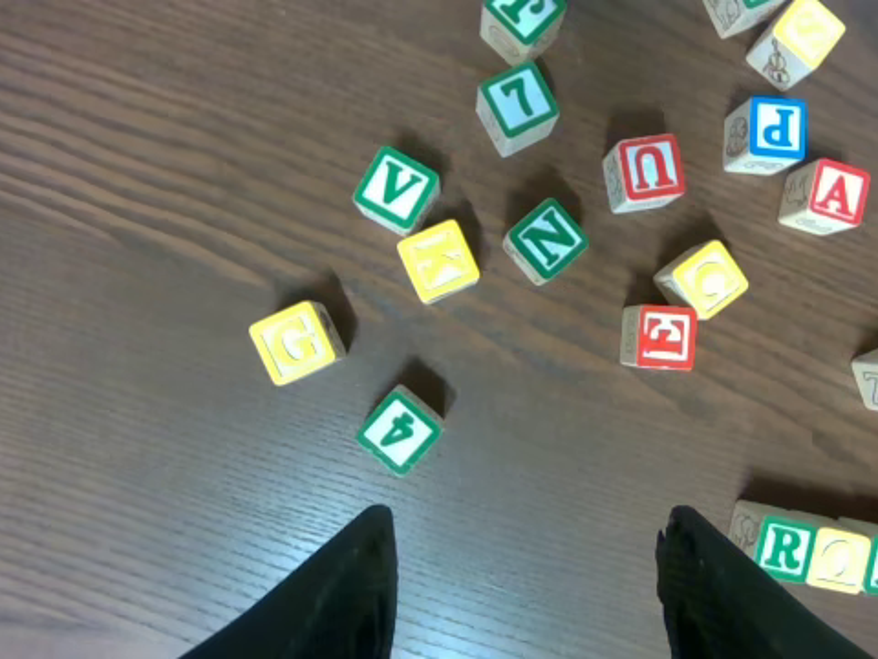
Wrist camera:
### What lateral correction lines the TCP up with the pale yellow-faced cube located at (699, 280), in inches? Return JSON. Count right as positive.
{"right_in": 3.4}

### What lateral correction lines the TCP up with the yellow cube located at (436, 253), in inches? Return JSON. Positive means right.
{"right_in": -1.6}

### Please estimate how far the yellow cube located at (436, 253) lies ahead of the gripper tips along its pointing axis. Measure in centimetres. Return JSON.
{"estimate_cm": 19.2}

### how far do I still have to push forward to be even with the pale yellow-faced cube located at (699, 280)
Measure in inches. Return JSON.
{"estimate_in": 7.9}

